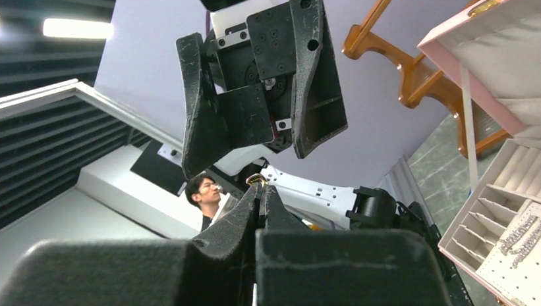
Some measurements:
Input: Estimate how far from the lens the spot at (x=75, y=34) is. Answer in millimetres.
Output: That's 2692 mm.
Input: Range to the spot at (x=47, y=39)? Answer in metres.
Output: Roughly 2.591 m.
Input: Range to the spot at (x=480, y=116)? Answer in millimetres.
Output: Depth: 534 mm.
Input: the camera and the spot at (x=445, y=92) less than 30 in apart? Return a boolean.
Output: true
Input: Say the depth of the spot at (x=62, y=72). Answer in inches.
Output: Estimated at 114.9 in.
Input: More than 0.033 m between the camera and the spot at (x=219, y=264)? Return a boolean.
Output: true
